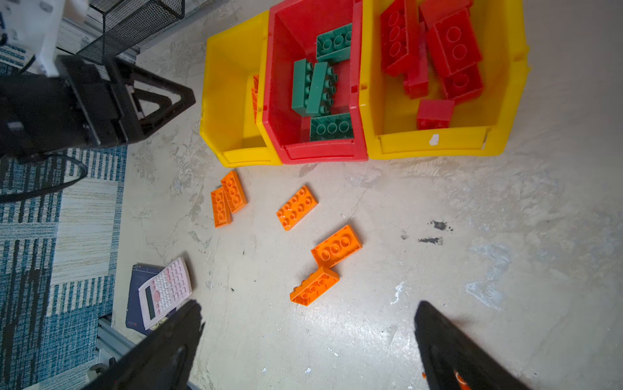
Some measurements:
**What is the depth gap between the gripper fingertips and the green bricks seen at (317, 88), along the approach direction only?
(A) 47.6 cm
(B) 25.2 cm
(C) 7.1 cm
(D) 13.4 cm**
(B)

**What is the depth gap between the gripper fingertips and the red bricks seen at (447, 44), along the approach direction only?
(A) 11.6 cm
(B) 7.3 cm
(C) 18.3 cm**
(C)

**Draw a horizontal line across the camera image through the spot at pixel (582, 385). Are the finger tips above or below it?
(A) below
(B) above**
(B)

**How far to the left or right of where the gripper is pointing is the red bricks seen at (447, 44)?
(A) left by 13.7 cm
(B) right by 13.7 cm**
(B)

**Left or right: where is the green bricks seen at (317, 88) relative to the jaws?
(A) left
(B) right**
(B)

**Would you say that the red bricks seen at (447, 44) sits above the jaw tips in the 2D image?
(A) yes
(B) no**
(A)

